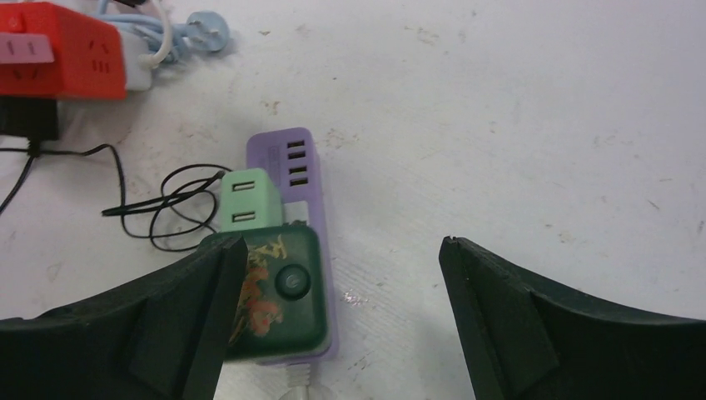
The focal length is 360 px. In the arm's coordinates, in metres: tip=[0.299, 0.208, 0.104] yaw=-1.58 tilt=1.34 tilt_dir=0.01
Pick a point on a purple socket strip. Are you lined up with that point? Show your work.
Purple socket strip: pixel (280, 152)
Going straight down, the gripper lands at: (357, 296)
Gap right in the picture ≈ -0.051 m
Gap up in the picture ≈ 0.096 m
Picture right, in the arm's axes = (cos(yaw), sin(yaw)) = (cos(-1.58), sin(-1.58)) = (-0.009, -1.000)
Picture up, in the arm's axes = (-sin(yaw), cos(yaw)) = (1.000, -0.009)
Move = gap right · picture right + gap up · picture up = -0.051 · (-0.009, -1.000) + 0.096 · (1.000, -0.009) = (0.096, 0.050) m
New position = tip + move = (0.299, 0.208) + (0.096, 0.050) = (0.395, 0.258) m
Length of the move = √(0.096² + 0.050²) = 0.108 m
Lined up (within 0.02 m)? 0.108 ≥ 0.02, so no
